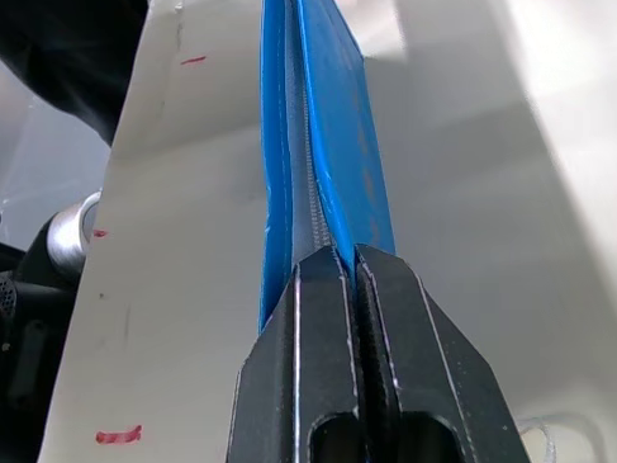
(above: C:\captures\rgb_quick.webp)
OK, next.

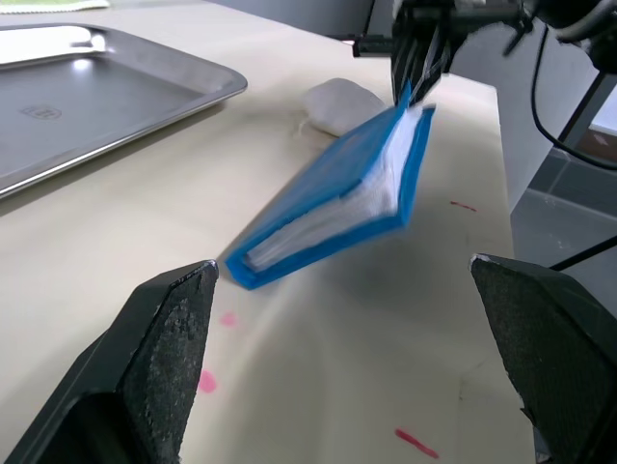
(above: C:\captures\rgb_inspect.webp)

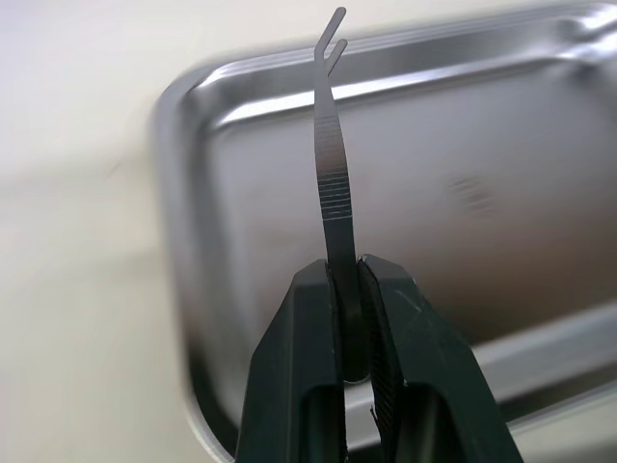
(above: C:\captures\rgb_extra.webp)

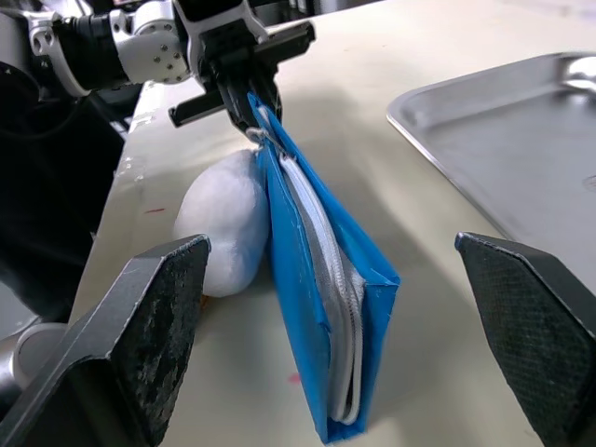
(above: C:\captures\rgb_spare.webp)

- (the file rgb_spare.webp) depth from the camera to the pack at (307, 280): 11.6 centimetres
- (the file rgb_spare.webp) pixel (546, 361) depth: 6.6 centimetres
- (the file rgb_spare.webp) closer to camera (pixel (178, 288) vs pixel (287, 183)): pixel (178, 288)
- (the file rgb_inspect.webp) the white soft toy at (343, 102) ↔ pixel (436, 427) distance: 27.1 centimetres
